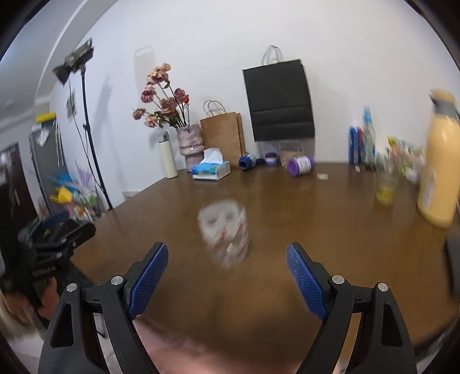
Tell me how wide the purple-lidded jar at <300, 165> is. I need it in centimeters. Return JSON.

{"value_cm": 6.8}

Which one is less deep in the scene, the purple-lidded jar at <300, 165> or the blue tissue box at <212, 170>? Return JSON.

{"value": "purple-lidded jar"}

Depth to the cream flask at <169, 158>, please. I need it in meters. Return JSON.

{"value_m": 0.841}

